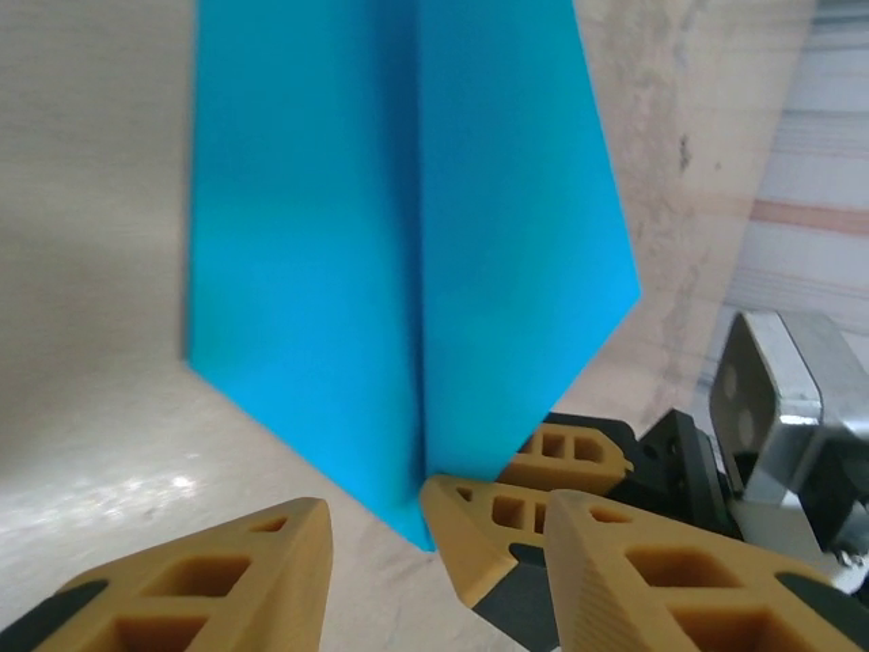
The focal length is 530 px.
Quick one: fingertip distance to the paper plane near (408, 243)?
(A) 81 mm
(B) 52 mm
A
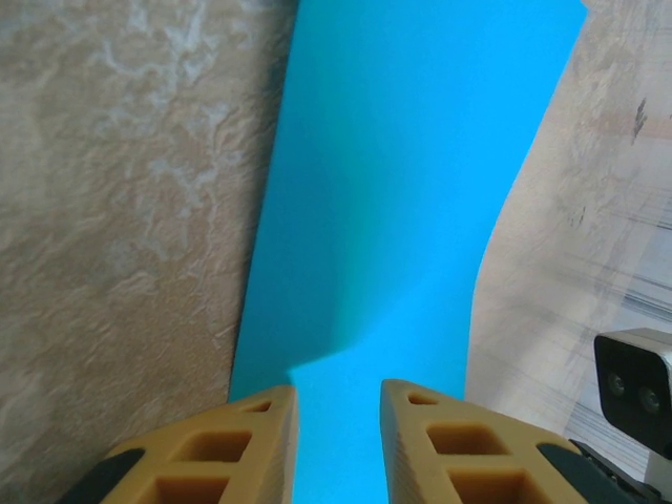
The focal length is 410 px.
Quick one: fingertip distance to the blue paper near (410, 189)?
(A) 52 mm
(B) 26 mm
(C) 103 mm
(D) 204 mm
A
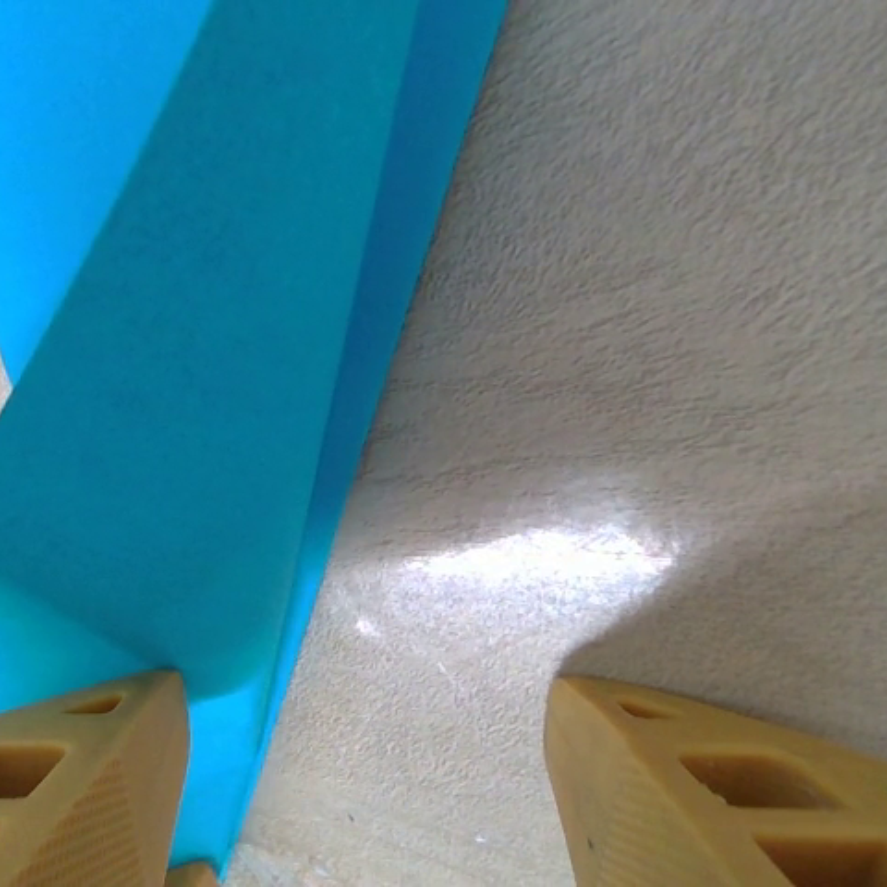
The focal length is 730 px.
Quick one: fingertip distance to the paper near (156, 370)?
(A) 79 mm
(B) 31 mm
(C) 50 mm
C
